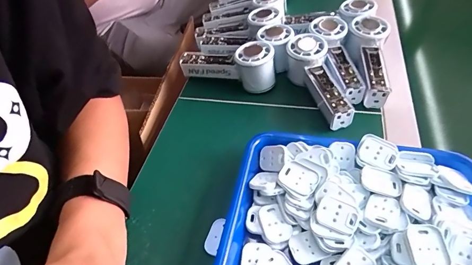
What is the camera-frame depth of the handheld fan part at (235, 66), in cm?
51.3
